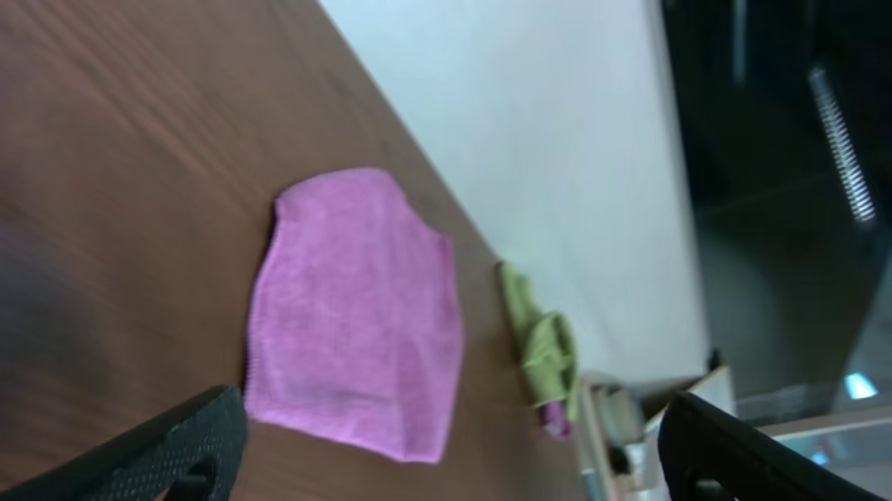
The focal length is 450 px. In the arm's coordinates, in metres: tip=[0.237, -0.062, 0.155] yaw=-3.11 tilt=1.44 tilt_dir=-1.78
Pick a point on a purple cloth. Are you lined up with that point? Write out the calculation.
Purple cloth: pixel (354, 324)
Spot straight below the gripper: below the picture
Error right in the picture: about 0.149 m
Error up in the picture: about 0.189 m
Picture right, in the arm's axes = (cos(yaw), sin(yaw)) = (cos(-3.11), sin(-3.11)) = (-1.000, -0.032)
Picture up, in the arm's axes = (-sin(yaw), cos(yaw)) = (0.032, -1.000)
Move = error right * picture right + error up * picture up = 0.149 * (-1.000, -0.032) + 0.189 * (0.032, -1.000) = (-0.143, -0.194) m
Goal = tip + move = (0.237, -0.062) + (-0.143, -0.194) = (0.094, -0.256) m
Distance to move = sqrt((-0.143)^2 + (-0.194)^2) = 0.241 m
Lined up (within 0.02 m)? 0.241 >= 0.02, so no
